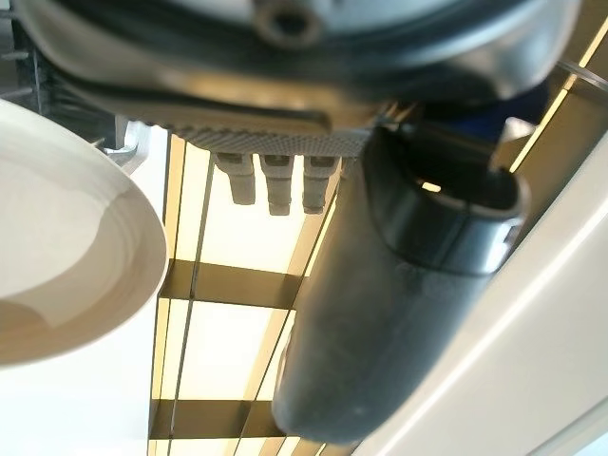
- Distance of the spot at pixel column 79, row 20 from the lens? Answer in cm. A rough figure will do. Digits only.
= 4
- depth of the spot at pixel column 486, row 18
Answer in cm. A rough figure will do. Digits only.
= 4
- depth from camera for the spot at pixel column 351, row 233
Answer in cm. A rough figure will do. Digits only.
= 5
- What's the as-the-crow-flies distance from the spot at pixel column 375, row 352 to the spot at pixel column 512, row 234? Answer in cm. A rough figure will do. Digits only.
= 4
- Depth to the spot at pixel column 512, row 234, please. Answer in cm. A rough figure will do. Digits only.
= 5
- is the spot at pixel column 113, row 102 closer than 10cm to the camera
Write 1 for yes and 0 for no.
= 1
